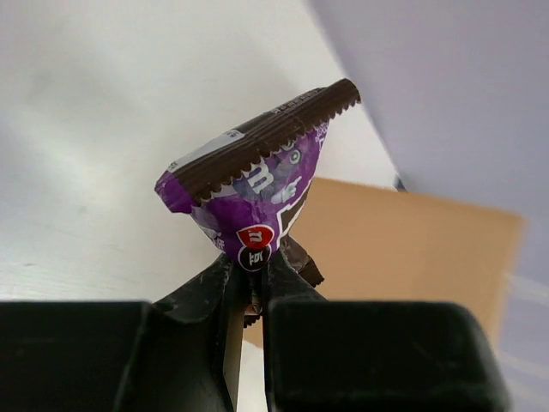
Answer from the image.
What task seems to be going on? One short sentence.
A gripper is holding up a small purple and brown wrapped packet.
Which is the closer of the two, the point at (278, 235) or the point at (51, 124)?
the point at (278, 235)
Farther one, the spot at (403, 257) or the wrapper at (253, 184)?
the spot at (403, 257)
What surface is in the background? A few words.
A plain whitish surface
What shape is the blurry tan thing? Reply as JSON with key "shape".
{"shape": "rectangular"}
Depth estimate for the point at (232, 264), please. I need it in centimeters.
11.0 centimeters
Please report the distance between the lens and the point at (23, 69). I need it in centimeters.
22.7 centimeters
